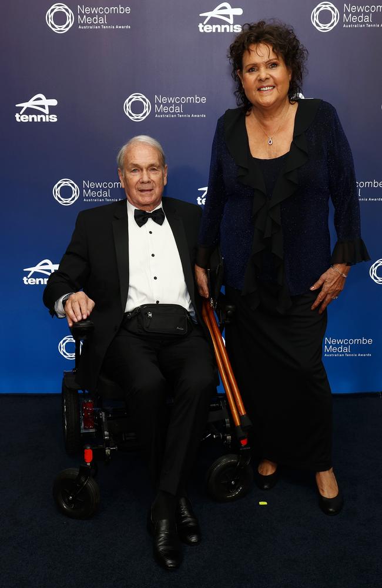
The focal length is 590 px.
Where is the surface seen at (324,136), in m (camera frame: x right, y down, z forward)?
(0.52, -0.61, 2.30)

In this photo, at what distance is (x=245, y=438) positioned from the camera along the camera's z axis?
8.02 ft

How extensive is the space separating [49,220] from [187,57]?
1.30 meters

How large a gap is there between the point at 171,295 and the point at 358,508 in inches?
49.3

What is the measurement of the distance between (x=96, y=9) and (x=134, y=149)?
122 cm

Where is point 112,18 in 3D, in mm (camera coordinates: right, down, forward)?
(-460, -1615, 3455)

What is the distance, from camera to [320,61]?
3.49m

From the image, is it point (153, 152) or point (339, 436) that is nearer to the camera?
point (153, 152)

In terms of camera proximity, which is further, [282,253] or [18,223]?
[18,223]

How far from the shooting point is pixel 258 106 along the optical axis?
2.34m

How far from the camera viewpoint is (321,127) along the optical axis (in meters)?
2.31

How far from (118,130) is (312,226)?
1.68 metres

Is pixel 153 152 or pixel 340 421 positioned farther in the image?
pixel 340 421

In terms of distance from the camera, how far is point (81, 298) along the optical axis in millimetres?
2486

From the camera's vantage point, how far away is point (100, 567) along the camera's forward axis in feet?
7.17

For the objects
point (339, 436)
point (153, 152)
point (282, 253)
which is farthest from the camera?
point (339, 436)

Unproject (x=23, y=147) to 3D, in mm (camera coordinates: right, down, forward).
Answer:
(-1031, -898, 3621)

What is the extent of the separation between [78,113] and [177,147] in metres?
0.63

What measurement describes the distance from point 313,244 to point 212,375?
69cm

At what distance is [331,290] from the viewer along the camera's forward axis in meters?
2.45

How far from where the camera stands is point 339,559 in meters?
2.22

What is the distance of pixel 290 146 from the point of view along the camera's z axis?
233cm

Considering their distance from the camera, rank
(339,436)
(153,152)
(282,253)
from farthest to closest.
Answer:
1. (339,436)
2. (153,152)
3. (282,253)
